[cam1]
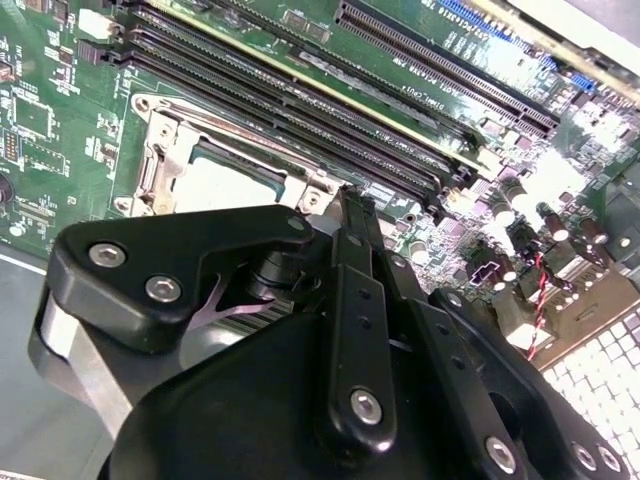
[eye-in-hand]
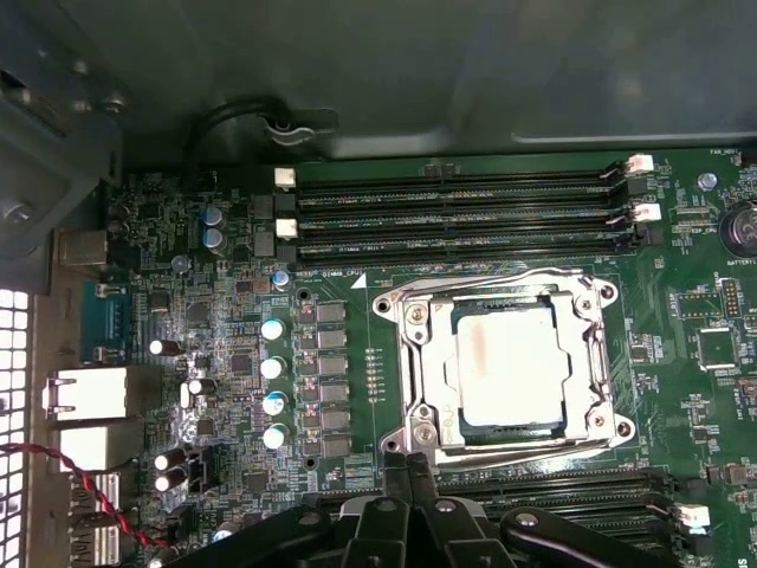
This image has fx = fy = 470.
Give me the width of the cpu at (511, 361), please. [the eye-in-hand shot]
44 mm.
